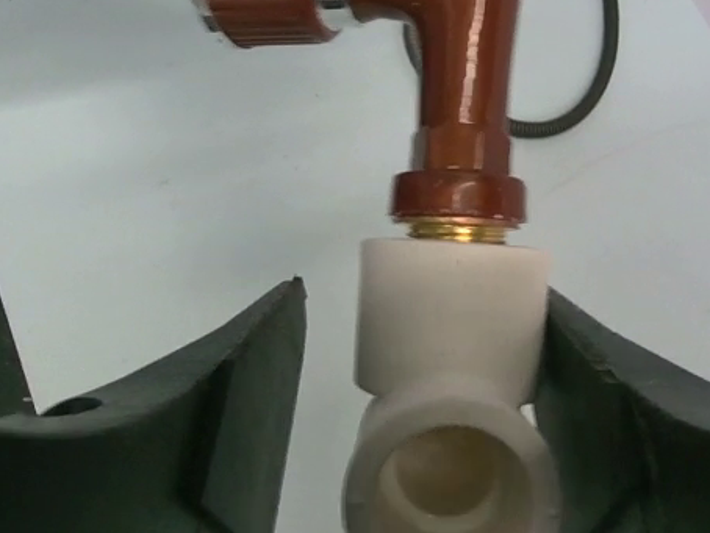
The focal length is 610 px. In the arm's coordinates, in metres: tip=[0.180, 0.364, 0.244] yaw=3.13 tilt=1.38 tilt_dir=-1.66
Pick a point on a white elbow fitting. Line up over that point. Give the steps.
White elbow fitting: at (452, 502)
Spot straight below the gripper: (411, 293)
Gap right in the picture ≈ 0.001 m
Gap up in the picture ≈ -0.048 m
Picture right, in the arm's axes = (cos(yaw), sin(yaw)) = (cos(3.13), sin(3.13)) = (-1.000, 0.012)
Picture up, in the arm's axes = (-sin(yaw), cos(yaw)) = (-0.012, -1.000)
Move = gap right × picture right + gap up × picture up = 0.001 × (-1.000, 0.012) + (-0.048) × (-0.012, -1.000) = (0.000, 0.048) m
New position = tip + move = (0.180, 0.364) + (0.000, 0.048) = (0.180, 0.412) m
Length of the move = √(0.000² + 0.048²) = 0.048 m
Lined up already (within 0.02 m)? 0.048 ≥ 0.02, so no
